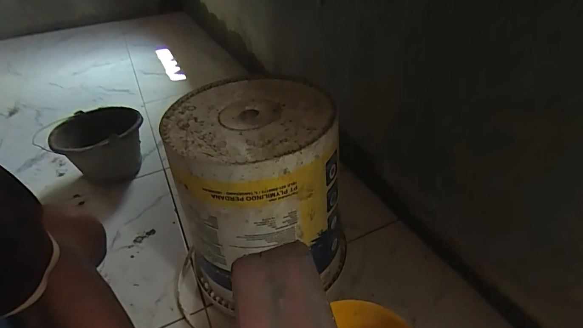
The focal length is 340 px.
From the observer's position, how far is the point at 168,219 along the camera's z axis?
2.816ft

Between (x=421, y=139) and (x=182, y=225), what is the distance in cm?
58.4

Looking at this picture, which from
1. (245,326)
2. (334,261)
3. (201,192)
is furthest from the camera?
(334,261)

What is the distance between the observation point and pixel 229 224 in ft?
1.566

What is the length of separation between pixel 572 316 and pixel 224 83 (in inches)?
25.47

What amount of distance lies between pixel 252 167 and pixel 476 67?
33.5 centimetres

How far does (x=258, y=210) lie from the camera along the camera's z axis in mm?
458

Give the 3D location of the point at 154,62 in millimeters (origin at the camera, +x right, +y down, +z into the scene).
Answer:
(-700, -516, 1723)

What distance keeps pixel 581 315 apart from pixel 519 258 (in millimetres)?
121

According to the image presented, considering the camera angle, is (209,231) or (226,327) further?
(226,327)

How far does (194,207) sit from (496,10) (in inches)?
17.76

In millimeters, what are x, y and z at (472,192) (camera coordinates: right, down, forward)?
(365, 57, 681)

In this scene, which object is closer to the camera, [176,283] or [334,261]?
[334,261]

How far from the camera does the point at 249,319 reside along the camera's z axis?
203mm

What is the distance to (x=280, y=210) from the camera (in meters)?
0.468

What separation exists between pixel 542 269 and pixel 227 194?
1.651 ft

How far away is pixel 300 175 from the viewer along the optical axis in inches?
17.52

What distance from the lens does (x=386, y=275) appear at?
0.704 m

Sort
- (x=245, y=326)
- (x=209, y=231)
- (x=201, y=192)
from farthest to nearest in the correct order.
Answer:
1. (x=209, y=231)
2. (x=201, y=192)
3. (x=245, y=326)

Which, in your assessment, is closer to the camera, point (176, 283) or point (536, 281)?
point (536, 281)

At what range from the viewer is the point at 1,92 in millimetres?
1520

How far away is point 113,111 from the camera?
982 millimetres

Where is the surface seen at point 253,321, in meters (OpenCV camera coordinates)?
(-0.023, 0.094, 0.203)
